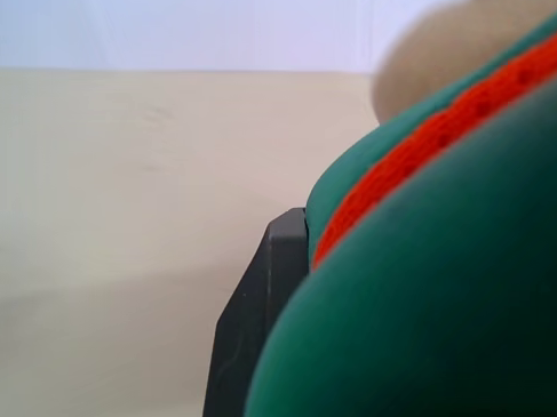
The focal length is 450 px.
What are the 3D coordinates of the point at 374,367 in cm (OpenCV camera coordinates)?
(1.2, 2.0, 5.7)

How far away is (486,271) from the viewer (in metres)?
0.060

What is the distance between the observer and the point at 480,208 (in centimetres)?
6.3

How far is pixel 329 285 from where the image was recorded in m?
0.064

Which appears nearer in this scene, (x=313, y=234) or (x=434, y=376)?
(x=434, y=376)

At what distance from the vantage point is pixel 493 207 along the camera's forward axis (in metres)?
0.063

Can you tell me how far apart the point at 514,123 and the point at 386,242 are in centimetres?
2.6

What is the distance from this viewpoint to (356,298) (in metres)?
0.061

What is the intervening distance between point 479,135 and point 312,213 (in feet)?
0.104

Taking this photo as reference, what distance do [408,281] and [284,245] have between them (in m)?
0.023

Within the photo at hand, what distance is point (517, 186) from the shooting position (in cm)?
6.3

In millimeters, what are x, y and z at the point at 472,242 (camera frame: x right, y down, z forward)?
(27, 5, 62)

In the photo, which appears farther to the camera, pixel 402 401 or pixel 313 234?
pixel 313 234

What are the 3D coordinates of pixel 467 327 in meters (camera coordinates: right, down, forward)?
(0.024, 0.015, 0.058)

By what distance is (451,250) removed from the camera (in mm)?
62

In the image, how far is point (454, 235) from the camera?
2.46 inches

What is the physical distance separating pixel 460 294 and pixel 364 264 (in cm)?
1.3

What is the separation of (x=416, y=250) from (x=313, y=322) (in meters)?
0.017

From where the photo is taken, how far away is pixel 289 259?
75 mm
